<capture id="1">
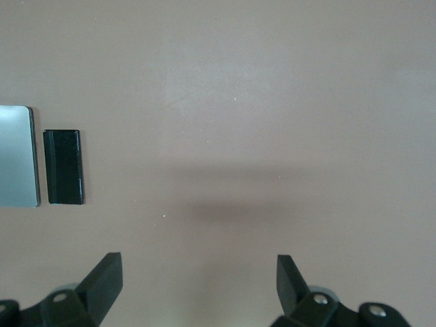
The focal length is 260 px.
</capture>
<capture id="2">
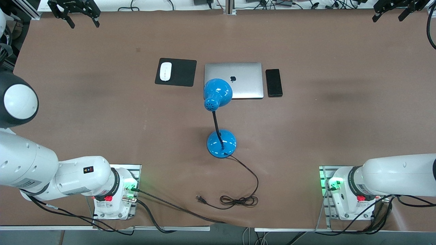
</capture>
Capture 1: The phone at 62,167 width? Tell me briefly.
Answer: A grasp on the phone at 62,167 requires a jaw opening of about 0.076 m.
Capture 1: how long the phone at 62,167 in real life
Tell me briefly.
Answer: The longest measurement of the phone at 62,167 is around 0.159 m.
